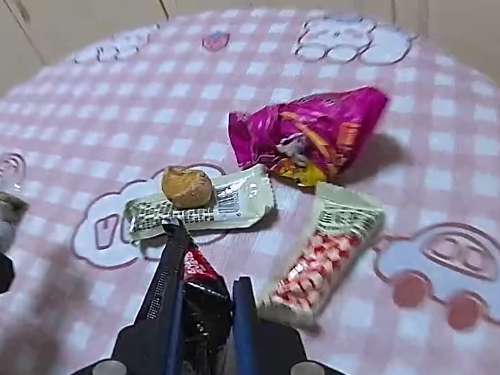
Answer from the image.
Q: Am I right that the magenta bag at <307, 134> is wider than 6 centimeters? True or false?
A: false
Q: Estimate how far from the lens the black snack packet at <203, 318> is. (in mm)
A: 115 millimeters, roughly.
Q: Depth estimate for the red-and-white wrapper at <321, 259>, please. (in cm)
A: 17.4 centimeters from the camera.
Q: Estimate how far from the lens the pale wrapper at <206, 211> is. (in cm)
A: Close to 20.9 centimeters.
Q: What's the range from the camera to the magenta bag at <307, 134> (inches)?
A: The depth is 7.4 inches.
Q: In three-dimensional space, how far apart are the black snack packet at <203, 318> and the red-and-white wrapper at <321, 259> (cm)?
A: About 7.6 centimeters, straight-line.
